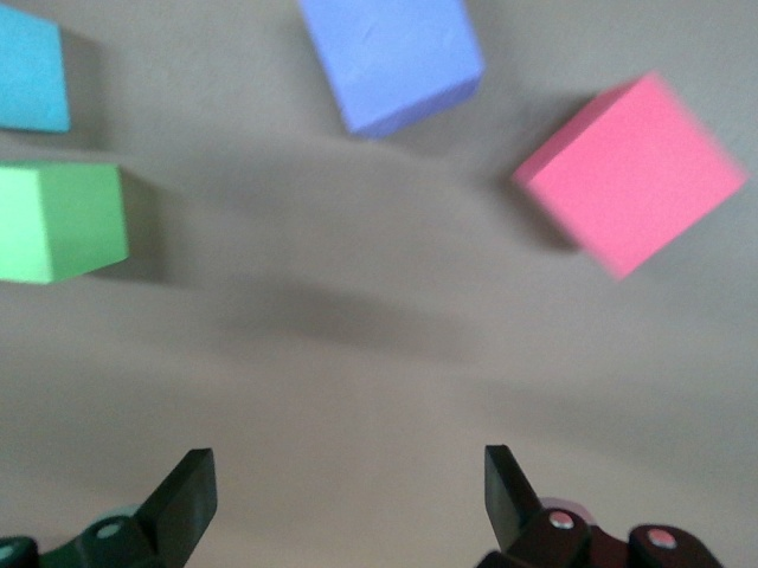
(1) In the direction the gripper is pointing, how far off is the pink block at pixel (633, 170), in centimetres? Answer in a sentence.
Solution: Looking down the gripper's axis, the fingertips are behind the pink block at pixel (633, 170) by 2.8 cm.
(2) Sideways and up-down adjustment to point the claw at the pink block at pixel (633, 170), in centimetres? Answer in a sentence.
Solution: The end effector points straight at the pink block at pixel (633, 170) after shifting 11.1 cm right and 10.3 cm up.
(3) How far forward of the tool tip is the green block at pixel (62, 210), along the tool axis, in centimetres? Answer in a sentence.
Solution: Measured along the approach axis, the fingertips are short of the green block at pixel (62, 210) by 9.3 cm.
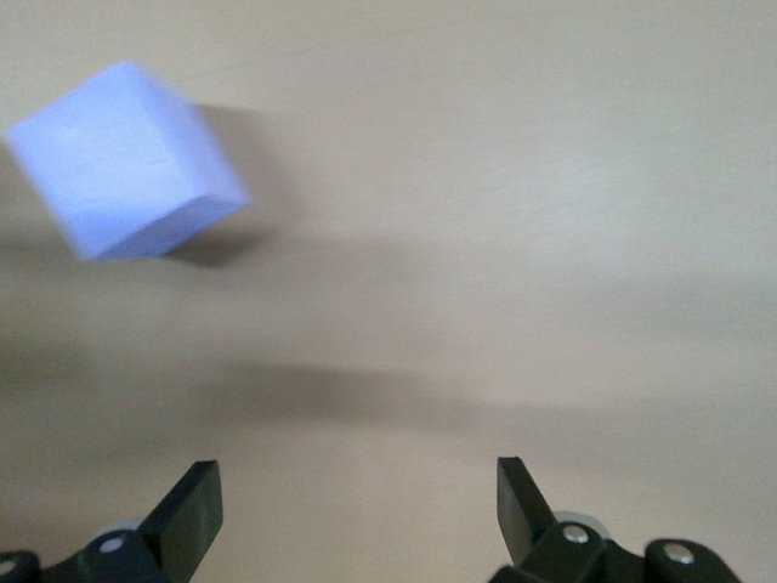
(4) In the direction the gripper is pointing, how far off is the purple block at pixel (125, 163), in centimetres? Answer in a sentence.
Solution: Looking down the gripper's axis, the fingertips are behind the purple block at pixel (125, 163) by 4.2 cm.
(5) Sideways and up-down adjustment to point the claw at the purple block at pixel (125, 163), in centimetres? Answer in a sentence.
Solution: The end effector points straight at the purple block at pixel (125, 163) after shifting 9.8 cm left and 10.9 cm up.
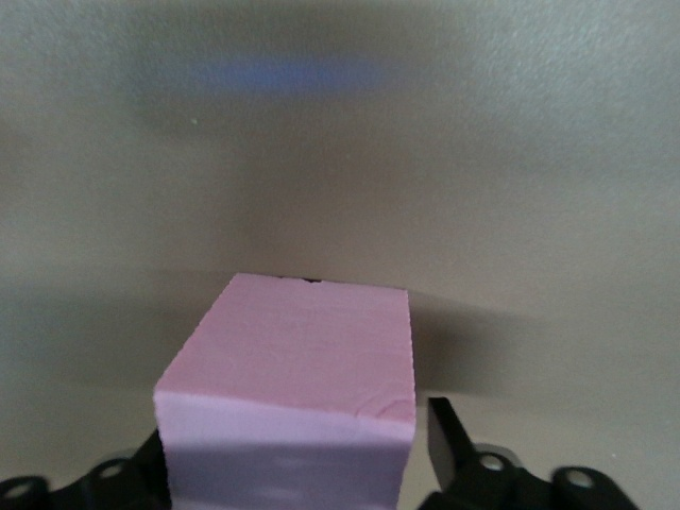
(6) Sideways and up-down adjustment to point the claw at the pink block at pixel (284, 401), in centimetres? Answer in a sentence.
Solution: The end effector points straight at the pink block at pixel (284, 401) after shifting 0.4 cm left and 3.1 cm up.
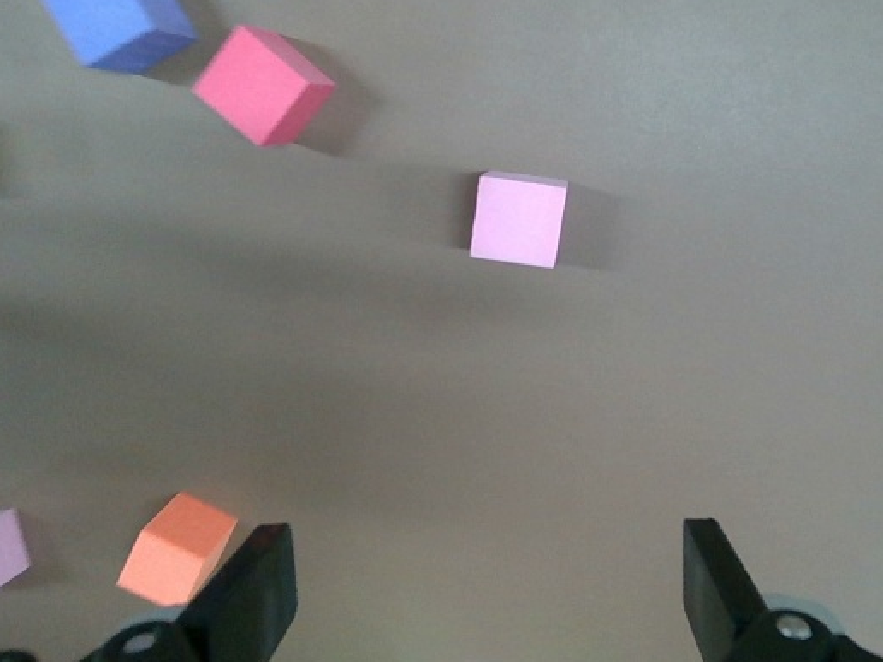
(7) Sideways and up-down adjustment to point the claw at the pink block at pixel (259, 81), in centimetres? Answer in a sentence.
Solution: The end effector points straight at the pink block at pixel (259, 81) after shifting 17.6 cm left and 16.8 cm up.
